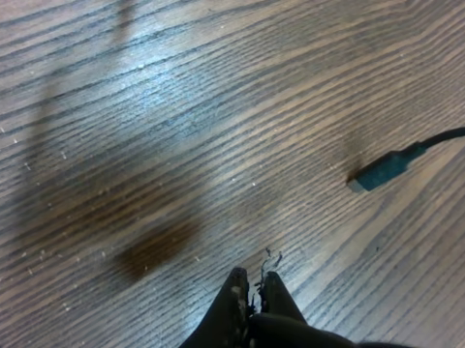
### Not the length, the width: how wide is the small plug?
~1.3cm

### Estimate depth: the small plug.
~16.8cm

